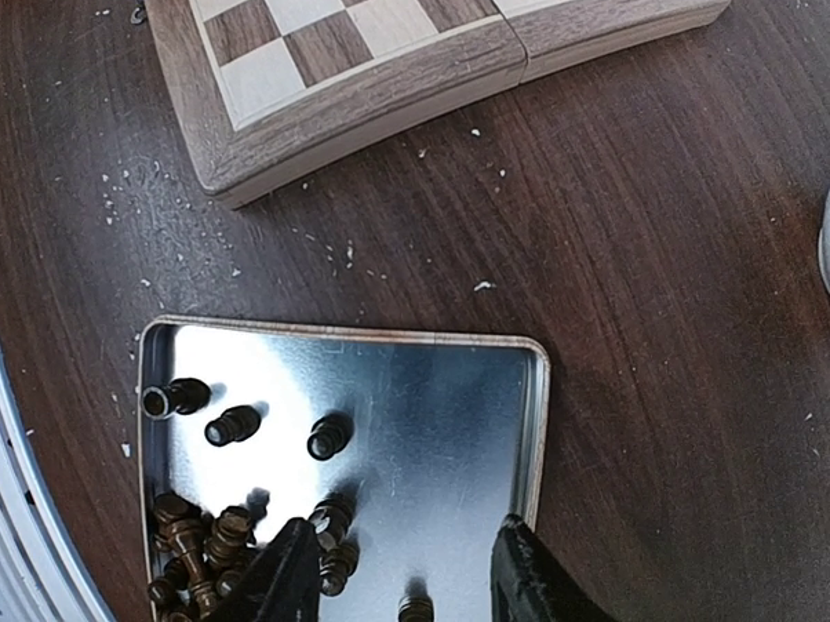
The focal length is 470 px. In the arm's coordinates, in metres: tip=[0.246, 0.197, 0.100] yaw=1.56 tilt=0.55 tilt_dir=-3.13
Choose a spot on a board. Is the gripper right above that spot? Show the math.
Board: at (298, 62)
Where the gripper would land: (406, 452)
Error right in the picture ≈ -0.040 m
Error up in the picture ≈ 0.158 m
Picture right, in the arm's axes = (cos(yaw), sin(yaw)) = (cos(1.56), sin(1.56)) = (0.011, 1.000)
Picture up, in the arm's axes = (-sin(yaw), cos(yaw)) = (-1.000, 0.011)
Move = error right × picture right + error up × picture up = -0.040 × (0.011, 1.000) + 0.158 × (-1.000, 0.011) = (-0.158, -0.038) m
Target = tip + move = (0.246, 0.197) + (-0.158, -0.038) = (0.088, 0.159) m
Distance to move = √((-0.158)² + (-0.038)²) = 0.163 m
Lined up (within 0.02 m)? 0.163 ≥ 0.02, so no
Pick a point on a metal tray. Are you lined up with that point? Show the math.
Metal tray: at (448, 408)
Where the gripper would land: (406, 452)
Error right in the picture ≈ 0.017 m
Error up in the picture ≈ 0.018 m
Picture right, in the arm's axes = (cos(yaw), sin(yaw)) = (cos(1.56), sin(1.56)) = (0.011, 1.000)
Picture up, in the arm's axes = (-sin(yaw), cos(yaw)) = (-1.000, 0.011)
Move = error right × picture right + error up × picture up = 0.017 × (0.011, 1.000) + 0.018 × (-1.000, 0.011) = (-0.018, 0.017) m
Target = tip + move = (0.246, 0.197) + (-0.018, 0.017) = (0.228, 0.214) m
Distance to move = √((-0.018)² + 0.017²) = 0.025 m
Lined up (within 0.02 m)? 0.025 ≥ 0.02, so no
